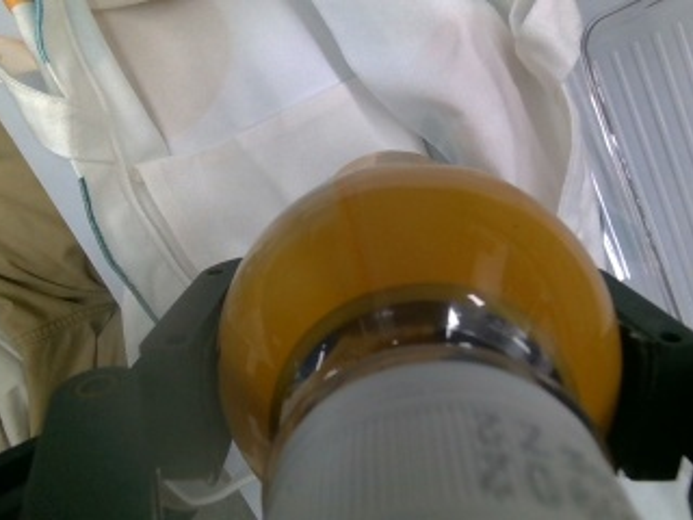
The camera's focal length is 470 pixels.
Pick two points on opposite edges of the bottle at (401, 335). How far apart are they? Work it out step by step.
True size ≈ 6.6 cm
Endpoints: (221, 336), (615, 334)
Apparent size = √((615 - 221)² + (336 - 334)²) = 394 px
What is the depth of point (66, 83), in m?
0.19
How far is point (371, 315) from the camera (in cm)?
6.9
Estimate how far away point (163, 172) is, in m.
0.24
